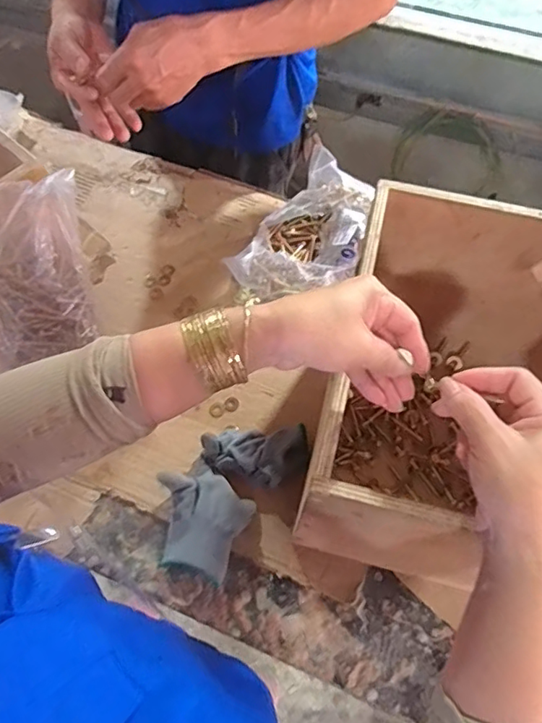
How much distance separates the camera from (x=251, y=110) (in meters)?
0.807

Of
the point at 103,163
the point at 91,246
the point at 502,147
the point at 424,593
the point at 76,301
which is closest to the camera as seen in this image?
the point at 424,593

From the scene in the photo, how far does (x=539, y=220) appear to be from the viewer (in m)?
0.536

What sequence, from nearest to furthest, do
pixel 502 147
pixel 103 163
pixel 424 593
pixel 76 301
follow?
pixel 424 593 < pixel 76 301 < pixel 103 163 < pixel 502 147

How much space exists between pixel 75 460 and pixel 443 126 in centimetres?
198.0

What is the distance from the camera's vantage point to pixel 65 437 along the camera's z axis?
343 mm

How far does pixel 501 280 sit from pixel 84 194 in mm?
641

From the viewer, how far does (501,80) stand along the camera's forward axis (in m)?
1.356

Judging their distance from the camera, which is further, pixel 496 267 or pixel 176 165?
pixel 176 165

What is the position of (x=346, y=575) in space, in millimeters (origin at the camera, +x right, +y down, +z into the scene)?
(84, 237, 593)

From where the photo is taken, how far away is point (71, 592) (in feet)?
0.917

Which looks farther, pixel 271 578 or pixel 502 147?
pixel 502 147

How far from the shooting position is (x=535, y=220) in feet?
1.759

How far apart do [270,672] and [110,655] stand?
1.170 meters

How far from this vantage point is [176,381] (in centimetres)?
35.3

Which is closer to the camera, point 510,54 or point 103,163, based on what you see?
point 103,163

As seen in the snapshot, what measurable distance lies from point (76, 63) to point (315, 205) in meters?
0.358

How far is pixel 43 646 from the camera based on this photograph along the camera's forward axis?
24.1 cm

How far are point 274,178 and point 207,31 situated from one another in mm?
320

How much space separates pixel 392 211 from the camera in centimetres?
55.1

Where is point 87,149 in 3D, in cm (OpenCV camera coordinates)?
(-30.9, -35.6, 89.9)

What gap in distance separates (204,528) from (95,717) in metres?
0.358

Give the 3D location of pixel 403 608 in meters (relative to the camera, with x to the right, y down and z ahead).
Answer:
(0.144, 0.269, 0.582)
